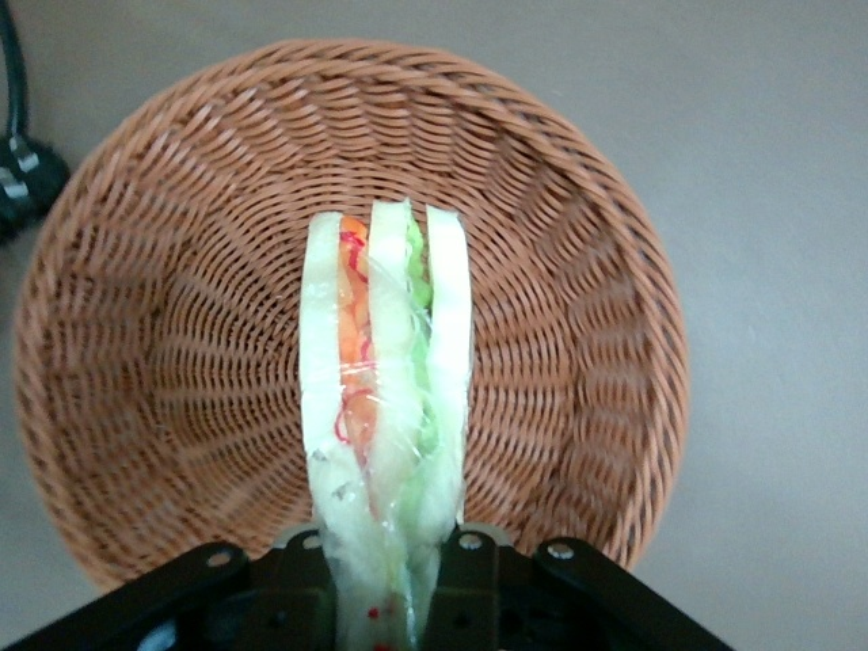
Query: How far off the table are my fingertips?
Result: 12.0 cm
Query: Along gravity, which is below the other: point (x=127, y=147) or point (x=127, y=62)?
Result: point (x=127, y=62)
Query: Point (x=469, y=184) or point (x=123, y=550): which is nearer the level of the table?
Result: point (x=469, y=184)
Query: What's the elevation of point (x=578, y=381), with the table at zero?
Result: 1.5 cm
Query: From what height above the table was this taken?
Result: 27.6 cm
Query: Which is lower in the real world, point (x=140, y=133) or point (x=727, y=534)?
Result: point (x=727, y=534)
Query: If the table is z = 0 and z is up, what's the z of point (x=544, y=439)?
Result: 1.6 cm
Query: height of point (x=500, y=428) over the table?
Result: 1.8 cm
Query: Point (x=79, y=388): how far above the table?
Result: 3.9 cm
